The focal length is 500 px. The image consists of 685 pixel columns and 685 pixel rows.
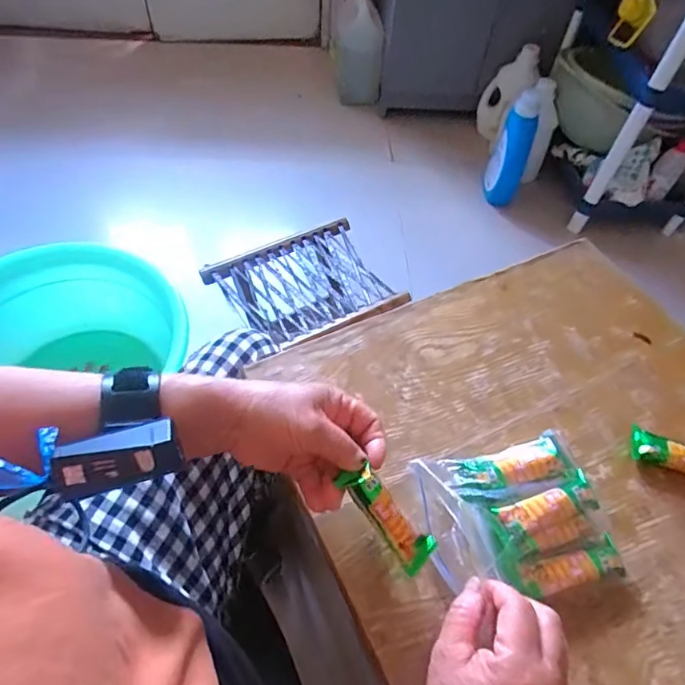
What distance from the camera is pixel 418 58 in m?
1.46

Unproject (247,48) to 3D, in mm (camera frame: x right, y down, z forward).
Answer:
(-368, -1140, 1935)

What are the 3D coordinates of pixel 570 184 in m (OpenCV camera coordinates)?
(0.609, -0.423, 1.336)

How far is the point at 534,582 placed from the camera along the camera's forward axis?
36.3 cm

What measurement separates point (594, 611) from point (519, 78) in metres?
1.49

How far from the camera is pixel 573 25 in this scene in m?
1.31

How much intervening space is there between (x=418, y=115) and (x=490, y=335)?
51.80 inches

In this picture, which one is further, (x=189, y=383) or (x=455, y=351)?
(x=455, y=351)

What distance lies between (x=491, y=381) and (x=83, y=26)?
226.9 cm

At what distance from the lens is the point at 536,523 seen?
370mm

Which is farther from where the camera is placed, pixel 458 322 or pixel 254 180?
pixel 254 180

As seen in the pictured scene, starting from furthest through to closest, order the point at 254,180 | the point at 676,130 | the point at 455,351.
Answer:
the point at 254,180 > the point at 676,130 > the point at 455,351

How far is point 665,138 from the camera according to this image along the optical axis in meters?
1.19

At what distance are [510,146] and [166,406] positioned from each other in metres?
1.24

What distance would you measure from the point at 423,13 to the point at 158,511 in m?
1.43

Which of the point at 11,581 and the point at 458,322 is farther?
the point at 458,322

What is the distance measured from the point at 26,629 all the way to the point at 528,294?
19.87 inches

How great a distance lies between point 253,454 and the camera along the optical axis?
35.3 cm

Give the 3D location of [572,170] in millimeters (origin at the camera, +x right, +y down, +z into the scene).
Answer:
(621, -465, 1347)

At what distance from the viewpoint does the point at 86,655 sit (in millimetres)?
201

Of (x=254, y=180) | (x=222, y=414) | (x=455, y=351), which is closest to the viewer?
(x=222, y=414)

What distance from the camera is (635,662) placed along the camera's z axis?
13.87 inches

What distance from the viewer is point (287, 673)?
0.62 m
